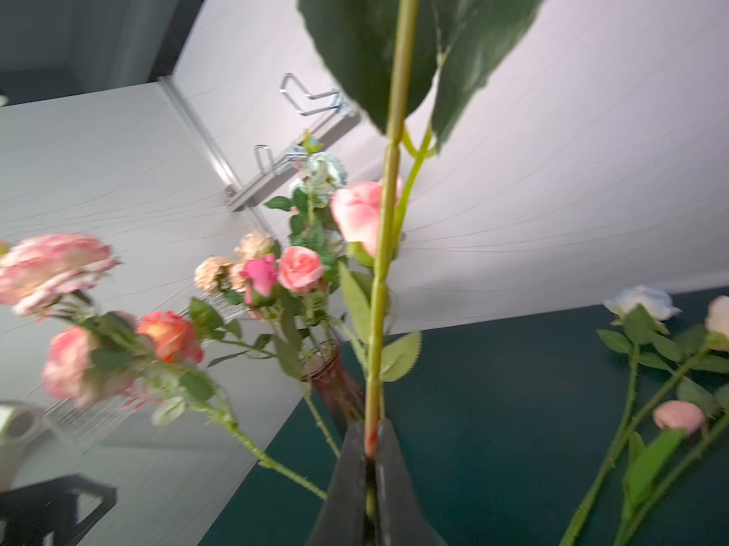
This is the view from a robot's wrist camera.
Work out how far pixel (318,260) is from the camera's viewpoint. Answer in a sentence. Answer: Pixel (318,260) sits about 40.0 cm away.
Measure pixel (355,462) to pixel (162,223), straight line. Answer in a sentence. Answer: The distance is about 95.2 cm.
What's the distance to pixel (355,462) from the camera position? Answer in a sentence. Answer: I'd say 7.6 cm.
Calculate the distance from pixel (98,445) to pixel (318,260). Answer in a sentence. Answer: It comes to 65.5 cm.
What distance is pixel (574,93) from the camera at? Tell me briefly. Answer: Somewhere near 48.0 cm.
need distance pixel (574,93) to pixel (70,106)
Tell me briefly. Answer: Just about 109.8 cm.
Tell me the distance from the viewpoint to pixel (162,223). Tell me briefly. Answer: Around 83.3 cm.
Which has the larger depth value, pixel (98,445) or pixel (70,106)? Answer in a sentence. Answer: The farther one is pixel (70,106).
